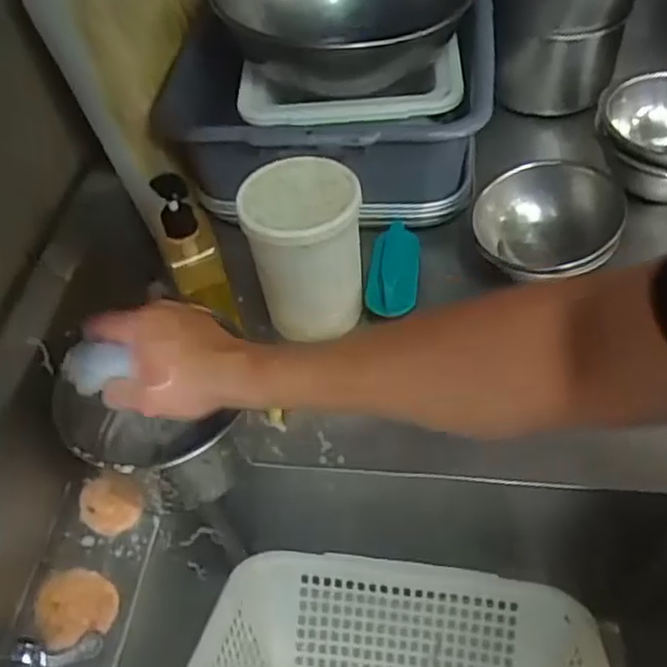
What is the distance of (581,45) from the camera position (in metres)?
0.868

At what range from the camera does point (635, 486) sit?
2.008ft

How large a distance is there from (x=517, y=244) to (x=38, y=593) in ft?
2.044

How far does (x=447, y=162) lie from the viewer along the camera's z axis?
819 millimetres

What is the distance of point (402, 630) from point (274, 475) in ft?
0.671

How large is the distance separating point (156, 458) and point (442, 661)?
352mm

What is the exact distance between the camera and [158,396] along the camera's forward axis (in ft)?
1.602

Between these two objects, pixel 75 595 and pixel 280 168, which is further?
pixel 280 168

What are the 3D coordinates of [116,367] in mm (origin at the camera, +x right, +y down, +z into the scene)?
(-161, 25, 499)

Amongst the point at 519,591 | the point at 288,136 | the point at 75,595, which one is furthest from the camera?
the point at 288,136

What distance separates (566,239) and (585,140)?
0.885 feet

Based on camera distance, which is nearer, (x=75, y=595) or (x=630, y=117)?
(x=75, y=595)

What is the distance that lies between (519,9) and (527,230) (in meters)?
0.314

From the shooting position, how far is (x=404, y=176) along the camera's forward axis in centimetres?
82.9

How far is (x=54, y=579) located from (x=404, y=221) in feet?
1.734

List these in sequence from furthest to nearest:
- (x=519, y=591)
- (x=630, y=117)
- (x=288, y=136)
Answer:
(x=630, y=117), (x=288, y=136), (x=519, y=591)

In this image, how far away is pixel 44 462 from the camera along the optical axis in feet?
2.193

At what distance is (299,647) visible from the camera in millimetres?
687

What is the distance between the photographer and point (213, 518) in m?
0.754

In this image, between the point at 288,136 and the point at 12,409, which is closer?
the point at 12,409

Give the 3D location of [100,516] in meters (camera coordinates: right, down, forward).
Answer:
(-0.224, 0.176, 0.645)

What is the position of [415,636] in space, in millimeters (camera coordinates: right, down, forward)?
(83, 307, 678)

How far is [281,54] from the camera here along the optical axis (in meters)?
0.757
